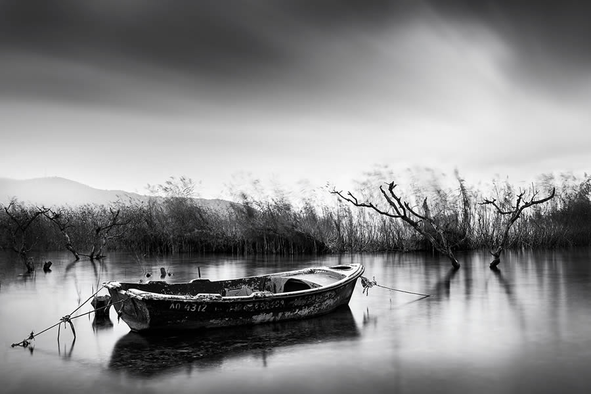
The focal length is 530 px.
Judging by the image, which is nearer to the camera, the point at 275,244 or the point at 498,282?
the point at 498,282

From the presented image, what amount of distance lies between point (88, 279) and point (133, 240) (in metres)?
10.9

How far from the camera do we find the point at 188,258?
20.5 m

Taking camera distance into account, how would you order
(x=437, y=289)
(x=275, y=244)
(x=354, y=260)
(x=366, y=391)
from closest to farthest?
(x=366, y=391) → (x=437, y=289) → (x=354, y=260) → (x=275, y=244)

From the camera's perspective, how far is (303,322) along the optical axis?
7.38 m

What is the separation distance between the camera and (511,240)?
20766mm

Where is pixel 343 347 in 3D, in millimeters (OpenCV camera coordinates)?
(551, 1737, 6098)

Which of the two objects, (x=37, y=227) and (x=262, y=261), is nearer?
(x=262, y=261)

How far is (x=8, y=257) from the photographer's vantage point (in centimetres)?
2052

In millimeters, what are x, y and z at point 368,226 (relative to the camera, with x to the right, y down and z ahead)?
(2921, 1166, 21016)

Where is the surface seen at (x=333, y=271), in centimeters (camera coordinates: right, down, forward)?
(67, 130, 918)

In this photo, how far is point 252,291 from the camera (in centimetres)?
845

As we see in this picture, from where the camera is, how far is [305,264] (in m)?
16.4

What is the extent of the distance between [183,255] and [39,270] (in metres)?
7.05

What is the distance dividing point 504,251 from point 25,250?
16.8 metres

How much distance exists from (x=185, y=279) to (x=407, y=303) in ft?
19.9

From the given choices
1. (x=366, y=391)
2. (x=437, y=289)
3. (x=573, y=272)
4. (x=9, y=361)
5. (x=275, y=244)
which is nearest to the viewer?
(x=366, y=391)

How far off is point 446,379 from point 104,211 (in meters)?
23.4

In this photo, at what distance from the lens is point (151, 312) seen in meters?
6.38

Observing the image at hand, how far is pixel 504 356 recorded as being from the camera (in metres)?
5.72

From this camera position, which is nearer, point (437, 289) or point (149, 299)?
point (149, 299)

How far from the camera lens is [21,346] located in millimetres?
6484

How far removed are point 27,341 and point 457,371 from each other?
16.8 feet
